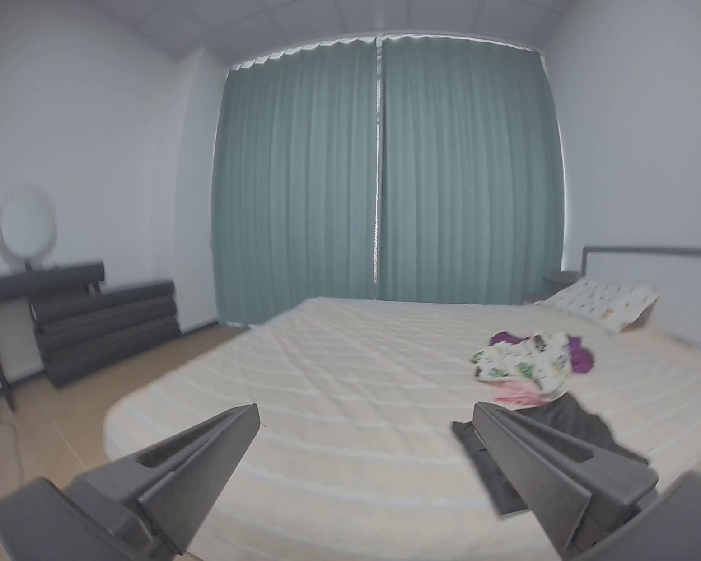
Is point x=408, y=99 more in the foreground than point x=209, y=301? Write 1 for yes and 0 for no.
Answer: 1
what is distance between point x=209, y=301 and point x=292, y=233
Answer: 1.11 meters.
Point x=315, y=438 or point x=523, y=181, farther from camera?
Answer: Point x=523, y=181.
